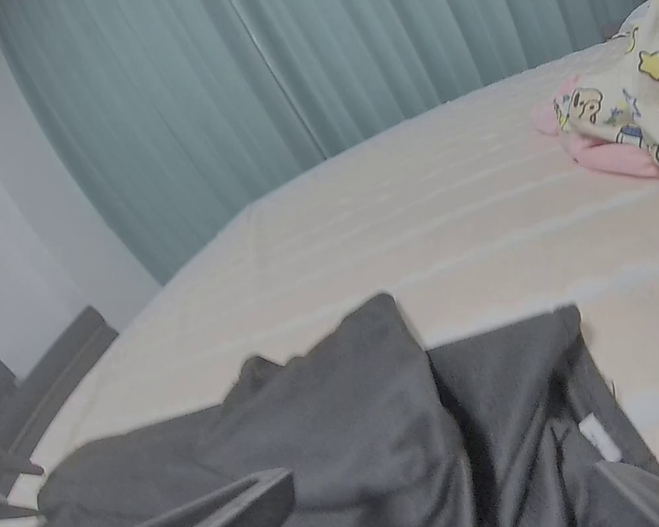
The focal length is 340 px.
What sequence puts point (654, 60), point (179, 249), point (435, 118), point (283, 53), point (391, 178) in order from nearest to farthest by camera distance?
point (654, 60), point (391, 178), point (435, 118), point (283, 53), point (179, 249)

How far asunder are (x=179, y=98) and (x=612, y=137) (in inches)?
81.01

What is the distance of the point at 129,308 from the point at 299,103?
6.028ft

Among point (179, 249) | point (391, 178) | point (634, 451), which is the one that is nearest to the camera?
point (634, 451)

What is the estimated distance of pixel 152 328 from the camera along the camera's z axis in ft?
2.455

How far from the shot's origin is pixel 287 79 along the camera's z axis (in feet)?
5.116

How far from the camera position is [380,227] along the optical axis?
1.279 feet

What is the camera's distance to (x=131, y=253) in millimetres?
2580

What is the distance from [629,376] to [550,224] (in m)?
0.139

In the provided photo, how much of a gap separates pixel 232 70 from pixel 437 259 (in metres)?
1.755

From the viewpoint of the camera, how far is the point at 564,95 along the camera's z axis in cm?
27.5

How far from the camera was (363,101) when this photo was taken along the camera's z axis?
150.7 centimetres

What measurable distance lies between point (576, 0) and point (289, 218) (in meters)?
1.460

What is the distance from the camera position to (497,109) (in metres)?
0.604

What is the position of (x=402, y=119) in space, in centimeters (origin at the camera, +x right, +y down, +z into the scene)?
(30.2, -65.4, 148.8)

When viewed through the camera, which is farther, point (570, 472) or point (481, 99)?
point (481, 99)

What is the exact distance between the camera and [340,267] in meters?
0.361

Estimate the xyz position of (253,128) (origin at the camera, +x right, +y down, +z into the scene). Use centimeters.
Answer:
(-40.5, -67.9, 176.4)

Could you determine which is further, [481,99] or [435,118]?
[435,118]

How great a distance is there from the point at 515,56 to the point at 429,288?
1.473 meters

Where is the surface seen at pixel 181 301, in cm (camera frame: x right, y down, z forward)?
(-33.5, 7.7, 77.8)

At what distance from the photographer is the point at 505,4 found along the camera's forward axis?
3.622 ft

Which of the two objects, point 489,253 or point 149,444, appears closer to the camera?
point 489,253
